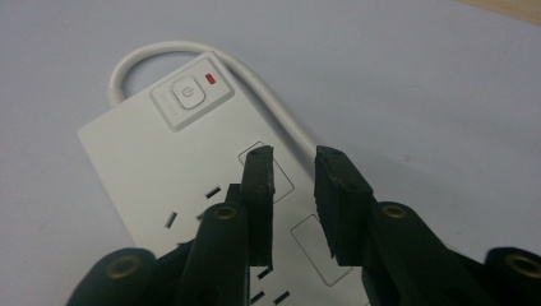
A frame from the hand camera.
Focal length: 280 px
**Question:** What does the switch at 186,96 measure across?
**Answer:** Roughly 1.3 cm.

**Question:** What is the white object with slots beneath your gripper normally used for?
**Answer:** Supplying power to electrical devices

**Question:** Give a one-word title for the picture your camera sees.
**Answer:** Sockets

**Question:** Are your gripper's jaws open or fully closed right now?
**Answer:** My gripper's jaws are open, with a gap between them.

